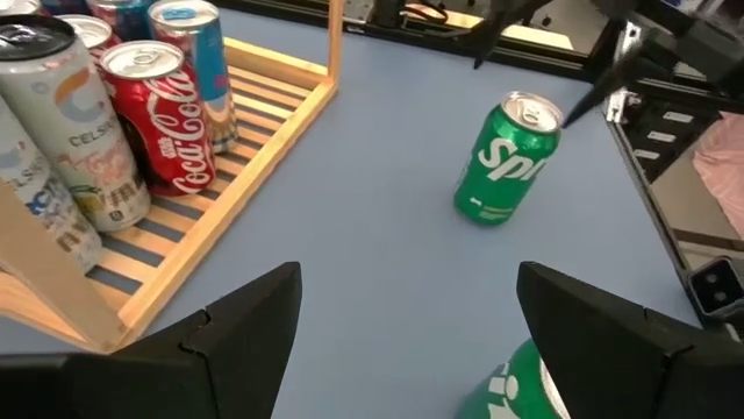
tool tip to the Coke can at (151, 77) along axis: 187 millimeters
tool tip to the blue-tabbed can at (184, 19) along axis: 243 millimeters
tool tip to the green Sprite can at (517, 141) along axis: 217 millimeters
